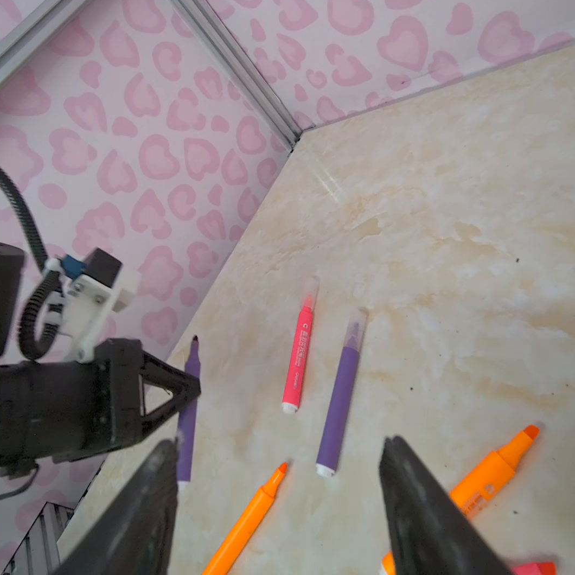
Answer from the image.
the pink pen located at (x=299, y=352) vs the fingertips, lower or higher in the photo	Higher.
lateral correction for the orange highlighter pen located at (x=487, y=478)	Right.
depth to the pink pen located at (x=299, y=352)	37 centimeters.
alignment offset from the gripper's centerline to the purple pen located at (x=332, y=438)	Right 5 centimeters, down 17 centimeters.
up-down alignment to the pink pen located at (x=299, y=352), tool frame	Down 16 centimeters.
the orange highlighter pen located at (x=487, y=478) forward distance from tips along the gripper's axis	7 centimeters.
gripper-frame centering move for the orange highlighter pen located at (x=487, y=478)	Right 12 centimeters, down 12 centimeters.
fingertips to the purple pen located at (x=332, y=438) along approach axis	13 centimeters.
